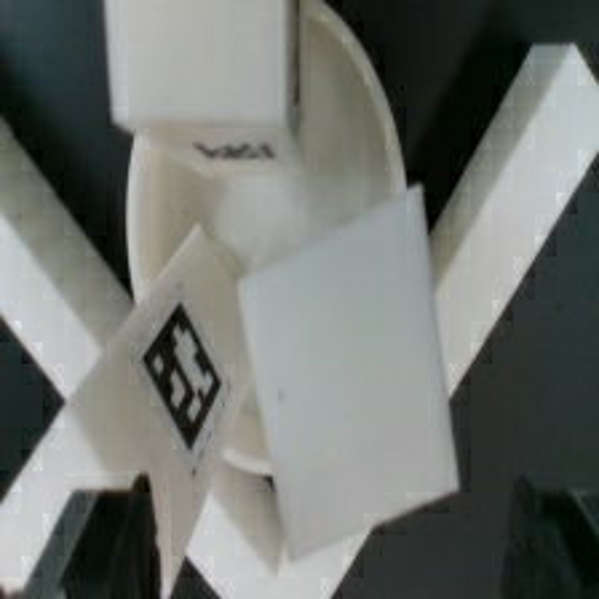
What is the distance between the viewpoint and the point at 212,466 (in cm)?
12.3

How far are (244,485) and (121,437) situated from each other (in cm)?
8.4

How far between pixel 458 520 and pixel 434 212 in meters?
0.08

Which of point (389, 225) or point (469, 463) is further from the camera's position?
point (469, 463)

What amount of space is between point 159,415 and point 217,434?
0.02 m

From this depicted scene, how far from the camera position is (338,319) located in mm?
80

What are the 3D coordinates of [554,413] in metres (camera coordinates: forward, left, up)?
(0.184, -0.109, -0.029)

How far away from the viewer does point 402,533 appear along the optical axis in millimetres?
199

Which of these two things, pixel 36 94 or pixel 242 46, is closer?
pixel 242 46

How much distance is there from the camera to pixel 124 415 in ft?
0.35

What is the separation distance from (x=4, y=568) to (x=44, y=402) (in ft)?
0.35

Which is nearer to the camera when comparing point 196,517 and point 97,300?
point 196,517

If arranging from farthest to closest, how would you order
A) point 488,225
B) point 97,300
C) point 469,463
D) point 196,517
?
point 469,463 → point 97,300 → point 488,225 → point 196,517

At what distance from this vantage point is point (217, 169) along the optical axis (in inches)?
5.51

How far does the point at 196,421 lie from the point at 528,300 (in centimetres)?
13.6

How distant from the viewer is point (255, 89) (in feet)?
0.26

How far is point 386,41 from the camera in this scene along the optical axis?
0.16m

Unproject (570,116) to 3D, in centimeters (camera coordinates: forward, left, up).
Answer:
(13.3, -8.4, 3.2)

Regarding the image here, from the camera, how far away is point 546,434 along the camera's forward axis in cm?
18.6

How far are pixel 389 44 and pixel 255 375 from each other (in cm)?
11.0

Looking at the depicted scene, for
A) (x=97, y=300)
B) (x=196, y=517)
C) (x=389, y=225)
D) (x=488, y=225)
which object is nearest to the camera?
(x=389, y=225)

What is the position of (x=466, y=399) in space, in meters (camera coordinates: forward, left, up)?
(0.185, -0.071, -0.026)

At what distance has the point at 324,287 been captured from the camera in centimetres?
7.9
